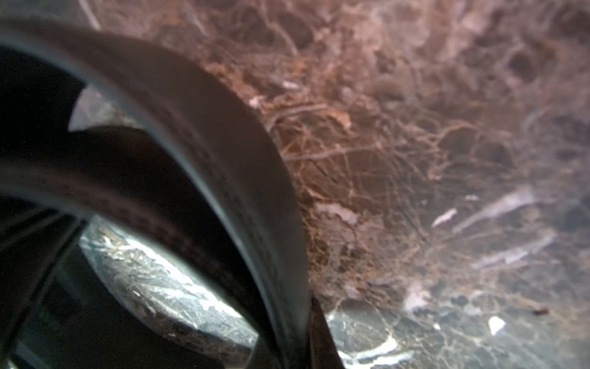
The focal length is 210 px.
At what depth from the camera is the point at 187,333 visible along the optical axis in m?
0.125

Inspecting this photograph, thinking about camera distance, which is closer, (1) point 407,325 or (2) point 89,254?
(1) point 407,325

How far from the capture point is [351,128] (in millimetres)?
67

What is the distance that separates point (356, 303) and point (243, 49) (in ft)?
0.331

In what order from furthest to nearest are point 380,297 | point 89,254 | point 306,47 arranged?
point 89,254 > point 380,297 > point 306,47

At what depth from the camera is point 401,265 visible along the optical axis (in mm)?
79

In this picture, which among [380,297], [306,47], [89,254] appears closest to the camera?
[306,47]

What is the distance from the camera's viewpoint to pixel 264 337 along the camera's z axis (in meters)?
0.064

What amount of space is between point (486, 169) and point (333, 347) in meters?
0.069

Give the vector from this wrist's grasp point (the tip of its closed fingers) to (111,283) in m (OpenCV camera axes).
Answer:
(-0.109, 0.003, 0.029)

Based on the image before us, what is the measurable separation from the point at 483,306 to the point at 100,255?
0.184 metres

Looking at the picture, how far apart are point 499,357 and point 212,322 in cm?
13.3

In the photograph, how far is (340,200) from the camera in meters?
0.076

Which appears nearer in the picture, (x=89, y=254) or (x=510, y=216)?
(x=510, y=216)

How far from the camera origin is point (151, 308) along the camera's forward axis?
124mm

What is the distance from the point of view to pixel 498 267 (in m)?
0.072

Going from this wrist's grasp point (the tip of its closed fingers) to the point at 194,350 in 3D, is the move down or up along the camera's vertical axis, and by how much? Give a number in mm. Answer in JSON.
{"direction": "down", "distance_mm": 44}

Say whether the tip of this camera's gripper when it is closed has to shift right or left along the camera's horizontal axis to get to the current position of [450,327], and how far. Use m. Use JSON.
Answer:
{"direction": "right", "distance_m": 0.064}

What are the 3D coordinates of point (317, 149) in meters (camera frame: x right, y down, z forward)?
(0.009, -0.013, 0.071)

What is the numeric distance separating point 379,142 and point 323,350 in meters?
0.063

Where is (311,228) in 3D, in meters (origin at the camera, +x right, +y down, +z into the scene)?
(0.008, 0.015, 0.082)

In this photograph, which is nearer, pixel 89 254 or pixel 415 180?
pixel 415 180

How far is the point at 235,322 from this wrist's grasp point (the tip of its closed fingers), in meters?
0.038

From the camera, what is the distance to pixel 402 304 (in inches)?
3.34

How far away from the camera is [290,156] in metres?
0.074

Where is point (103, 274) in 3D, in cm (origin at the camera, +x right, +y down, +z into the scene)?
(-11.1, 4.7, 12.1)
